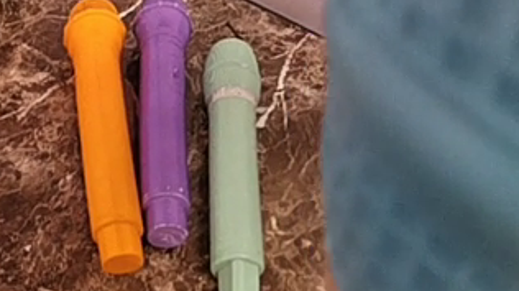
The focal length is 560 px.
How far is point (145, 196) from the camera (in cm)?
32.7
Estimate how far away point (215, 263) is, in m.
0.317
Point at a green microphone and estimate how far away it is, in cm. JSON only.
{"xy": [232, 71], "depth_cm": 40.7}
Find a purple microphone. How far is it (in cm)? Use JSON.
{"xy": [163, 20], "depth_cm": 41.6}
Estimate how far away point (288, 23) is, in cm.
55.4
